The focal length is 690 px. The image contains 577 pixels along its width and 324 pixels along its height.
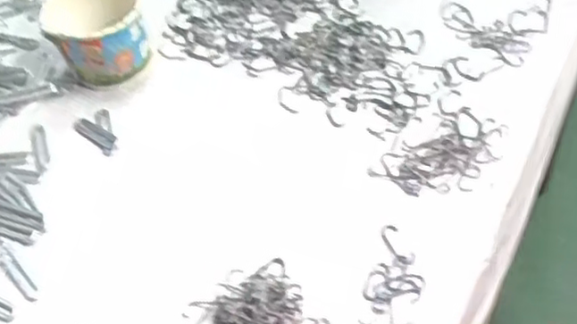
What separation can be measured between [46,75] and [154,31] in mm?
118

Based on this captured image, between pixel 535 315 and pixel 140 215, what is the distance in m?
1.261

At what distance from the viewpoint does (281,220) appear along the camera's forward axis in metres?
0.560

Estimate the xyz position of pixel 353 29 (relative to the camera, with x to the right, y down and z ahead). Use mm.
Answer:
(66, -136, 703)

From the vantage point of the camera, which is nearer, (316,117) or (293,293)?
(293,293)

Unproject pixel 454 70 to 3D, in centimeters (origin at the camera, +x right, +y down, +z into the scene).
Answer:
(15.8, -8.7, 65.4)

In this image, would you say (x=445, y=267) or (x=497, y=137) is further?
(x=497, y=137)

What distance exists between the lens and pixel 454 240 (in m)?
0.535

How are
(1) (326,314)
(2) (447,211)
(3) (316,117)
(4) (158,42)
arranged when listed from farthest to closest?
(4) (158,42), (3) (316,117), (2) (447,211), (1) (326,314)

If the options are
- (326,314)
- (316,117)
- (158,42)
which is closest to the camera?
(326,314)

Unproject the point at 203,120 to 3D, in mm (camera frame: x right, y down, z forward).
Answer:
(-80, -39, 647)

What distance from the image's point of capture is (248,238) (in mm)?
547

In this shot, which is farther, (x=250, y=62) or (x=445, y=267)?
(x=250, y=62)

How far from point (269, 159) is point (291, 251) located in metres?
0.100

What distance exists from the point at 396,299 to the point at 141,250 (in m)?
0.204

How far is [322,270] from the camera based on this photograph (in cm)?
52.8

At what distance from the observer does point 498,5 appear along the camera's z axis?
707 mm

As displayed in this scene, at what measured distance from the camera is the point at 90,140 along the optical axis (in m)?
0.638

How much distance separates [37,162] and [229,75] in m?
0.196

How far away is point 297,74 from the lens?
67.1cm

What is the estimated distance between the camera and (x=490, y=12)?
2.294ft

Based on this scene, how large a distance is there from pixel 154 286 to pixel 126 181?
118mm

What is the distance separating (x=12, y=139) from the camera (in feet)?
2.136
